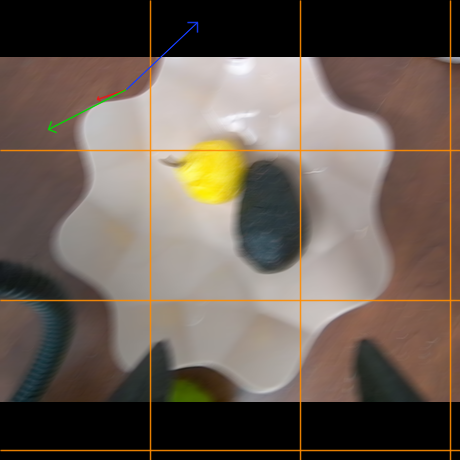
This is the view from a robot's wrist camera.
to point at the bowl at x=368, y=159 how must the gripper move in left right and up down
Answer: 8.2 cm right, 1.4 cm up
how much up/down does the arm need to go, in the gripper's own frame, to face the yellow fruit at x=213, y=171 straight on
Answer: 0.1 cm up
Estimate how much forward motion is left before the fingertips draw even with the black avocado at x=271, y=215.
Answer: around 11.7 cm
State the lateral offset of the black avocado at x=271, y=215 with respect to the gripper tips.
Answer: 0.7 cm right
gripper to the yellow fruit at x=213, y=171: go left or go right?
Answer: left
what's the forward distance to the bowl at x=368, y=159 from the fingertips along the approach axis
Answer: around 14.1 cm
